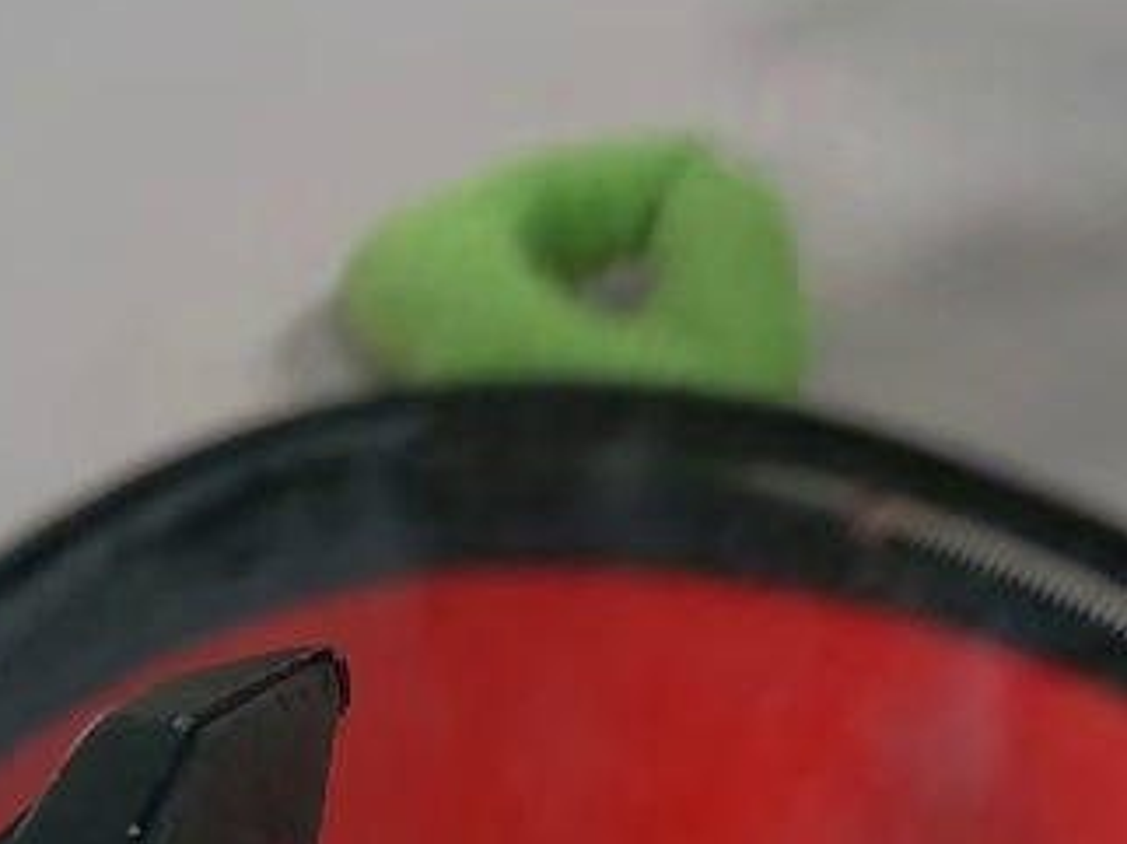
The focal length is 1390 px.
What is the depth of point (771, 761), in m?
0.165
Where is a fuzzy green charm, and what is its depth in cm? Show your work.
Position in the image: (470, 288)
Endpoints: (356, 254), (797, 270)
Apparent size = √((797 − 356)² + (270 − 254)²) = 441 px
Real size ≈ 7.6 cm
Depth = focal length × real size ÷ apparent size = 1390 × 7.6 ÷ 441 = 24.0 cm
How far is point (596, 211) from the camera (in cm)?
24.8
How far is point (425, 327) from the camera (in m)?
0.226
